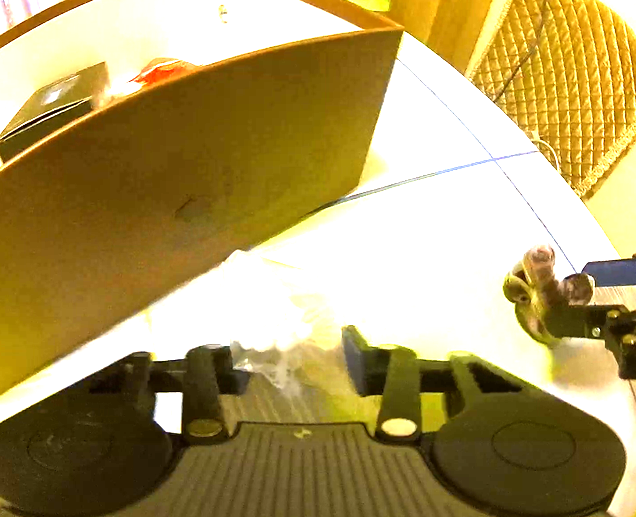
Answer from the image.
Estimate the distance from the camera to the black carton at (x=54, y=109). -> Roughly 14.2 cm
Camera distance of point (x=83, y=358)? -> Roughly 14.7 cm
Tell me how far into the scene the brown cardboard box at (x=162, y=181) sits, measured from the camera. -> Roughly 11.0 cm
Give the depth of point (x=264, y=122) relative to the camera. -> Roughly 12.1 cm
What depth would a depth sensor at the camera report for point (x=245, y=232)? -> Roughly 17.8 cm
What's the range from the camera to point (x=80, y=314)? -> Roughly 13.1 cm
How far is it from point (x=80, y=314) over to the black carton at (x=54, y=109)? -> Roughly 13.0 cm
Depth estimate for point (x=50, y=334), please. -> Roughly 12.4 cm
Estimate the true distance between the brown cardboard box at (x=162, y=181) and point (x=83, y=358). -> Roughly 12.0 cm
